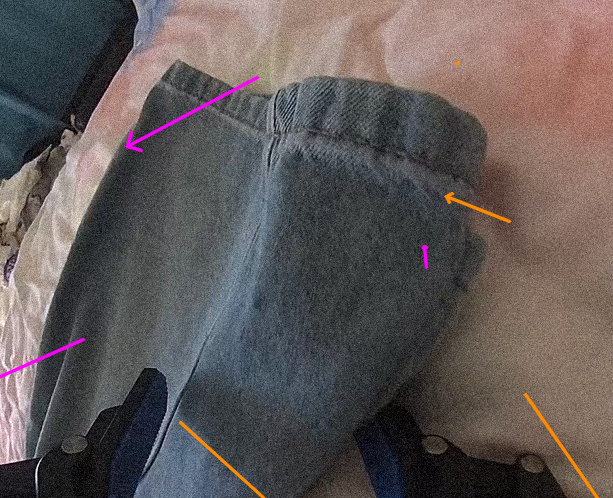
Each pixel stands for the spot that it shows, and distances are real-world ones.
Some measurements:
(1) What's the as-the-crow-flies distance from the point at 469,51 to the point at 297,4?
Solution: Straight line: 12.0 centimetres.
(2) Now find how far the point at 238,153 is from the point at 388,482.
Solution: Around 14.3 centimetres.
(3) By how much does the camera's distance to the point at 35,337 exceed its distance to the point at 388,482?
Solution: Around 27.8 centimetres, I think.
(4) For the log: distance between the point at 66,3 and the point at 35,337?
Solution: I'd say 147.2 centimetres.
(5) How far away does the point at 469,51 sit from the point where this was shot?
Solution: The point at 469,51 sits about 10.8 centimetres away.
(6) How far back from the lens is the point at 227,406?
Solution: 9.5 centimetres.
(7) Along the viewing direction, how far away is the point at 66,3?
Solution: I'd estimate 97.7 centimetres.
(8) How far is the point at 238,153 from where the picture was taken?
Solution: Depth: 16.0 centimetres.
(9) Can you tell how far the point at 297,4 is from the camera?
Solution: Close to 17.9 centimetres.
